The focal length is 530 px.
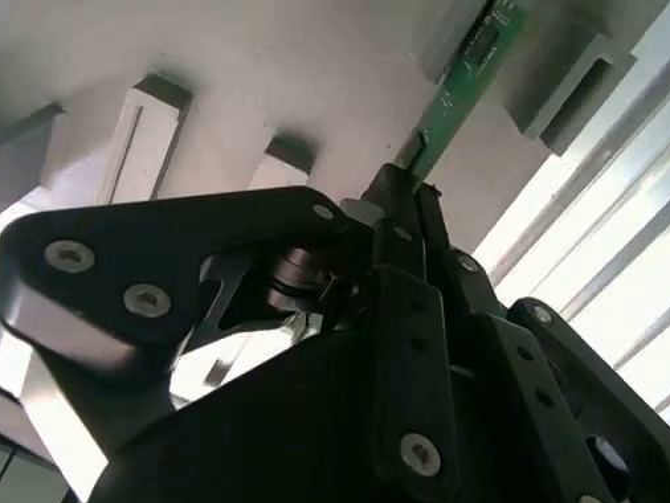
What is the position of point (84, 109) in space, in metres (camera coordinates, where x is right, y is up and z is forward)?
(-0.088, 0.050, 0.187)

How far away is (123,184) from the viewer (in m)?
0.19

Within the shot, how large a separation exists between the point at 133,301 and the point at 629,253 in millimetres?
200

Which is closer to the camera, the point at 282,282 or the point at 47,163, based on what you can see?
the point at 282,282

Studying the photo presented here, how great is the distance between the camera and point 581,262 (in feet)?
0.70

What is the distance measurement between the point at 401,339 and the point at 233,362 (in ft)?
0.63

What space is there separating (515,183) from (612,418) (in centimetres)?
10.7

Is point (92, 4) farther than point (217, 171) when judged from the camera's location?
No

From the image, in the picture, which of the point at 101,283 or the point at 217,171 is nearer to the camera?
the point at 101,283

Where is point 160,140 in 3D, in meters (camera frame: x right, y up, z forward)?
(-0.059, 0.038, 0.181)

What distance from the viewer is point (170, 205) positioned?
0.319 ft

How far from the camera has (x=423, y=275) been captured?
113 millimetres

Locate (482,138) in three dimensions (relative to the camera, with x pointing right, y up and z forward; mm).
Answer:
(52, 40, 180)

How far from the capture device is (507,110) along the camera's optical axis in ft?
0.57

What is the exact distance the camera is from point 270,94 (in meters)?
0.18

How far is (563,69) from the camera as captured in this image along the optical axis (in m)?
0.15

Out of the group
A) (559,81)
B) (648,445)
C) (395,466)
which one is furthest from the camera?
(559,81)

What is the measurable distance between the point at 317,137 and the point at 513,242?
91 mm

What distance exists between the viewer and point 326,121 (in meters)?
0.18

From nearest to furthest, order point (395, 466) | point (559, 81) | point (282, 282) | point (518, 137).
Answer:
point (395, 466)
point (282, 282)
point (559, 81)
point (518, 137)

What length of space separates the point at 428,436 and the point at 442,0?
0.448ft

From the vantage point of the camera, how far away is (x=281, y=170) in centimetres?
18.2

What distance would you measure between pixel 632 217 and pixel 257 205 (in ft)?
0.53
